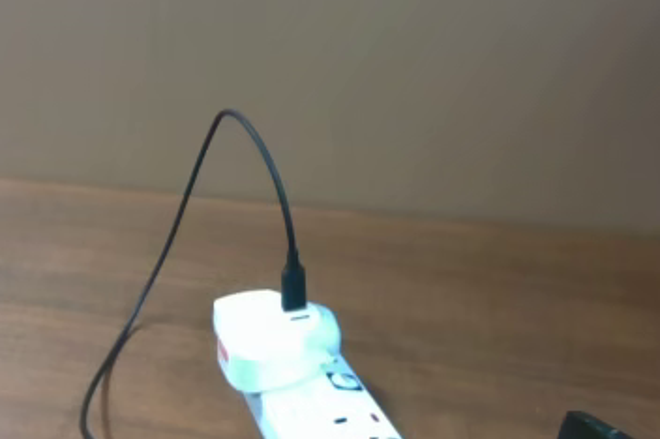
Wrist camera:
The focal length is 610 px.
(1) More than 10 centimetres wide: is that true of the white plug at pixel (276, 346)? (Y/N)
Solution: N
